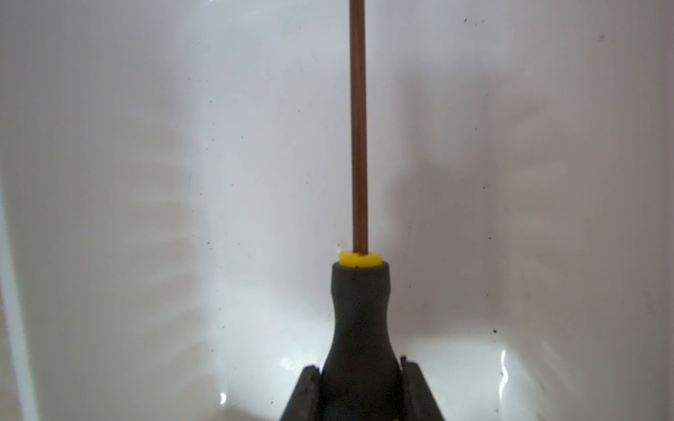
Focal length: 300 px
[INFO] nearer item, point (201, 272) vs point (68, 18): point (68, 18)
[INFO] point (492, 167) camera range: 11cm
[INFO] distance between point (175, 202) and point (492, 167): 13cm
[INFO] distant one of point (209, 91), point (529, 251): point (209, 91)
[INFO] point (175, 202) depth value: 13cm
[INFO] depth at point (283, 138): 13cm
